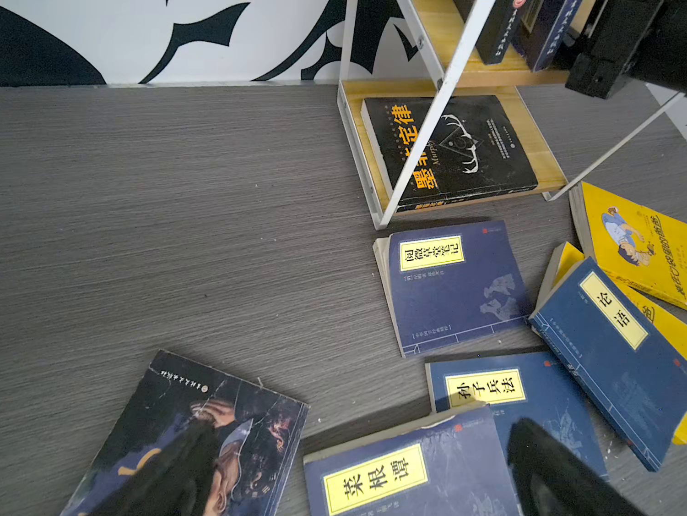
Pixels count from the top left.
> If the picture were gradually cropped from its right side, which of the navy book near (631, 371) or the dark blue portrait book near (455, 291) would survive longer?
The dark blue portrait book
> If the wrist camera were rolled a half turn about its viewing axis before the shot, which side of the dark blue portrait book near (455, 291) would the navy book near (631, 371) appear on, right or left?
Left
